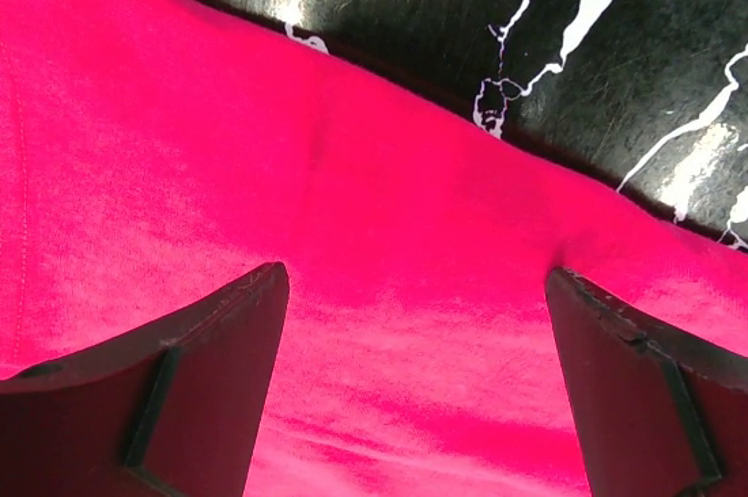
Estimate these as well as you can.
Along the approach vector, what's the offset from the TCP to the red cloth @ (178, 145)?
about 0.023 meters
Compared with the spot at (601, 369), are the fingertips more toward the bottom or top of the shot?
top
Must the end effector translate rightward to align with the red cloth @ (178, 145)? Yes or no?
no
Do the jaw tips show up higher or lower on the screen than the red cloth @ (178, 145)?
lower
